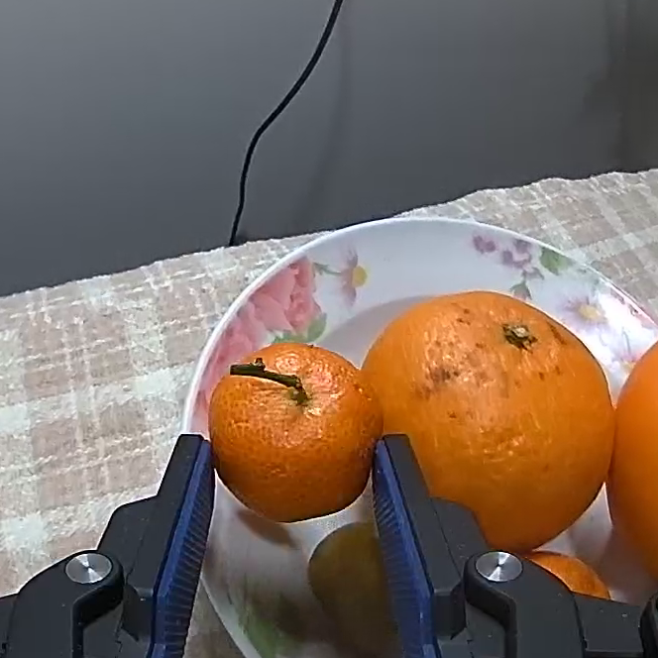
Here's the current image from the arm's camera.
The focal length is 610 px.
**How wide is the small mandarin at (294,446) where the fingers would close on it? Answer in centimetres. Answer in JSON.**
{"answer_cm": 3.4}

**What's the depth of the small mandarin at (294,446) in this frame? Answer in centimetres. Answer in JSON.**
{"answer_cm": 11.0}

